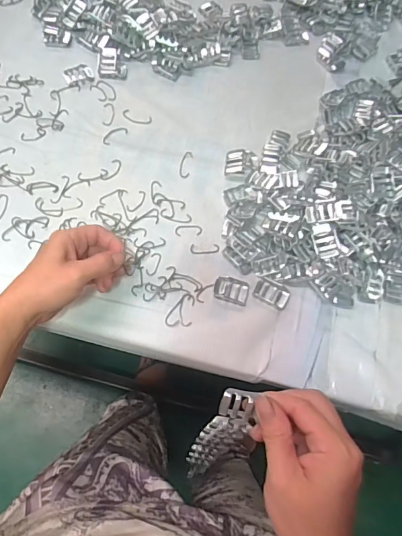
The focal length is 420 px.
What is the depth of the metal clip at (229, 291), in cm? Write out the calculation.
Edges: (213, 284), (248, 295)
Physical size ≈ 4.0 cm
Size in the image = √((248 − 213)² + (295 − 284)²) = 37 px
Depth = focal length × physical size ÷ size in the image = 420 × 4.0 ÷ 37 = 45.4 cm
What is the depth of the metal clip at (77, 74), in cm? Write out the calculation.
Edges: (63, 77), (94, 71)
Physical size ≈ 4.4 cm
Size in the image = √((94 − 63)² + (77 − 71)²) = 32 px
Depth = focal length × physical size ÷ size in the image = 420 × 4.4 ÷ 32 = 57.8 cm
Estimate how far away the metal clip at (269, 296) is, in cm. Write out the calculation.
Edges: (255, 284), (288, 301)
Physical size ≈ 4.1 cm
Size in the image = √((288 − 255)² + (301 − 284)²) = 37 px
Depth = focal length × physical size ÷ size in the image = 420 × 4.1 ÷ 37 = 46.5 cm
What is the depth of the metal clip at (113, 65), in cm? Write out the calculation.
Edges: (112, 47), (112, 79)
Physical size ≈ 4.4 cm
Size in the image = 79 − 47 = 32 px
Depth = focal length × physical size ÷ size in the image = 420 × 4.4 ÷ 32 = 57.8 cm
